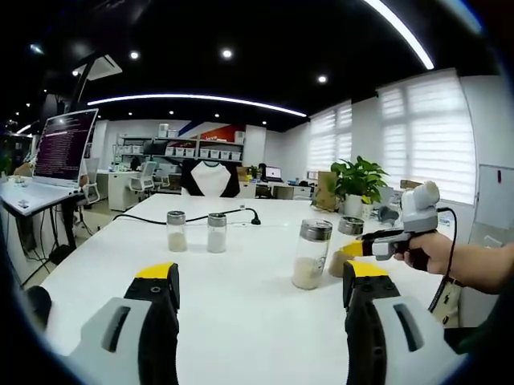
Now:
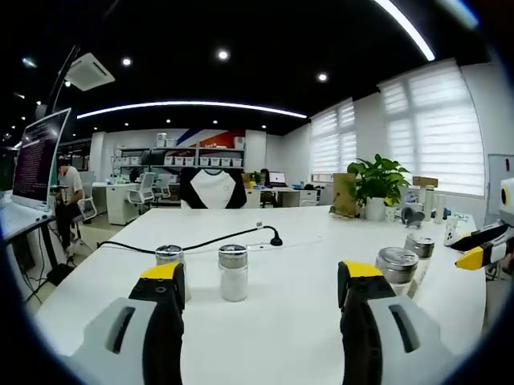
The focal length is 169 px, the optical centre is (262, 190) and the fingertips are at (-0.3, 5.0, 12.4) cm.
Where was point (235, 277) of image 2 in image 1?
[218, 235]
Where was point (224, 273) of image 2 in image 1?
[210, 233]
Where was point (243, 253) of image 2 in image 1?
[224, 217]
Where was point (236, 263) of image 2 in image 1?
[219, 223]
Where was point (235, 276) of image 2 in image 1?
[218, 234]
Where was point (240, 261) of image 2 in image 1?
[222, 222]
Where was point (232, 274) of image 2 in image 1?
[216, 233]
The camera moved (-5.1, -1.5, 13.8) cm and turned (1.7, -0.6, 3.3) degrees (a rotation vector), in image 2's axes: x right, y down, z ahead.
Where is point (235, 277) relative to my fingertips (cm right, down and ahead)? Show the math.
In image 1: (218, 235)
Lens distortion: too large to triangulate
Depth by eye ~ 22.2 cm
Right of the camera ~ -4.0 cm
Down from the camera ~ 12.8 cm
From the fingertips = (right, down, depth) - fingertips = (-4.0, 12.8, 22.2) - (-0.3, 5.0, 12.4) = (-3.7, 7.8, 9.8) cm
Between the fingers? no
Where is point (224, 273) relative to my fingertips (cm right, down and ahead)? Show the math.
In image 1: (210, 233)
Lens distortion: too large to triangulate
Depth by eye ~ 22.3 cm
Right of the camera ~ -5.7 cm
Down from the camera ~ 12.2 cm
From the fingertips = (right, down, depth) - fingertips = (-5.7, 12.2, 22.3) - (-0.3, 5.0, 12.4) = (-5.4, 7.2, 9.9) cm
Between the fingers? no
